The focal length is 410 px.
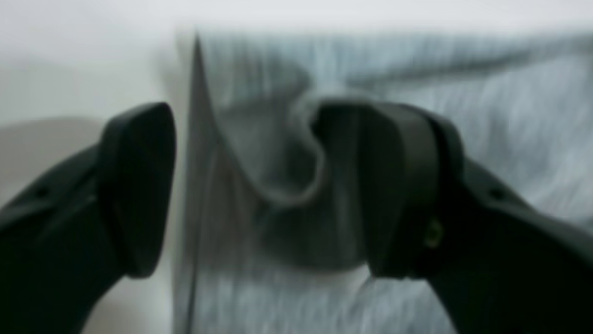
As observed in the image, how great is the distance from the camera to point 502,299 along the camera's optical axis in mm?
73

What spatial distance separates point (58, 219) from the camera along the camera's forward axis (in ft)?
0.228

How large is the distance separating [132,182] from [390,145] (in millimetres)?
56

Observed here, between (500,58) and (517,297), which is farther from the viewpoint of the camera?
(500,58)

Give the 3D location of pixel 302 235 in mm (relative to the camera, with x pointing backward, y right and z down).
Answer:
(-140, 2, 23)

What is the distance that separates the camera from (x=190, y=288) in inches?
5.33

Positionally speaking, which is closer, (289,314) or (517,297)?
(517,297)

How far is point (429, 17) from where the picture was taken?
14.6 cm

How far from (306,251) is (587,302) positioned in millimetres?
92

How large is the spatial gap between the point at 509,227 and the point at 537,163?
9.1cm

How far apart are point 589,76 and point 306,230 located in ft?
0.404

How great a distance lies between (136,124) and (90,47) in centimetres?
5.6

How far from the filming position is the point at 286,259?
14.2 centimetres

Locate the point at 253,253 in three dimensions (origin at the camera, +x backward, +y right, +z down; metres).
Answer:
(-0.139, -0.015, 0.029)

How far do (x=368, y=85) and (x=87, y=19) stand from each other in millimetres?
95

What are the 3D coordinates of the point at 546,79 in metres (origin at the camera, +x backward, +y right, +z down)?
(-0.155, 0.093, -0.033)

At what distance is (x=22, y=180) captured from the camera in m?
0.124

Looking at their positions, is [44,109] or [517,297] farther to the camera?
[44,109]

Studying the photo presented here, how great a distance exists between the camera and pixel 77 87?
125 millimetres

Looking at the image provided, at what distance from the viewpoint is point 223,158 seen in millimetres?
134

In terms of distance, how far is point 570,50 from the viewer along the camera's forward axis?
0.156m
